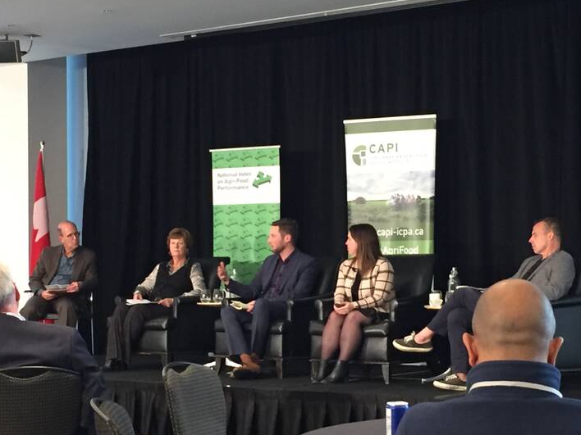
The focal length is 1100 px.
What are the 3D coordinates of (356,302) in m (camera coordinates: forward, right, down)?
(6.95, 0.42, 0.54)

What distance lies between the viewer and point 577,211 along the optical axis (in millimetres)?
7672

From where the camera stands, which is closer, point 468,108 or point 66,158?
point 468,108

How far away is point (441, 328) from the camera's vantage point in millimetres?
6664

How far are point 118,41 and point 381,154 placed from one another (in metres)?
2.69

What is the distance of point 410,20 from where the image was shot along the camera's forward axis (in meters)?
8.63

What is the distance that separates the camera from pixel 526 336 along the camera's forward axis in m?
2.04

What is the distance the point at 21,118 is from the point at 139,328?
3.04 meters

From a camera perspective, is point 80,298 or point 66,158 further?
point 66,158

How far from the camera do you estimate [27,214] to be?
33.2 ft

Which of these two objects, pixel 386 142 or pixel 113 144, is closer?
pixel 386 142

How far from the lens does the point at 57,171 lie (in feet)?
33.6

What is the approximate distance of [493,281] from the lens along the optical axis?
26.6ft

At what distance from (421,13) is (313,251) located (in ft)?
6.90

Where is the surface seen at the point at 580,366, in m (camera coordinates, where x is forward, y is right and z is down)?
(6.56, 1.75, 0.90)

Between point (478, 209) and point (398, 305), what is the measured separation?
163cm

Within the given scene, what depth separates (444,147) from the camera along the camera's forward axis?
843cm

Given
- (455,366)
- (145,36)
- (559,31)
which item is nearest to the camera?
(455,366)

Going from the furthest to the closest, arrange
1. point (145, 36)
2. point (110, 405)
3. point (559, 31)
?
point (145, 36)
point (559, 31)
point (110, 405)

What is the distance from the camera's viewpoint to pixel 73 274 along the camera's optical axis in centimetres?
888

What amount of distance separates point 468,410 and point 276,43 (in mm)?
7653

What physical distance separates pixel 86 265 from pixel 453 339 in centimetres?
350

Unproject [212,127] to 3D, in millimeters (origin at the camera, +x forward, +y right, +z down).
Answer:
(9751, -690, -795)
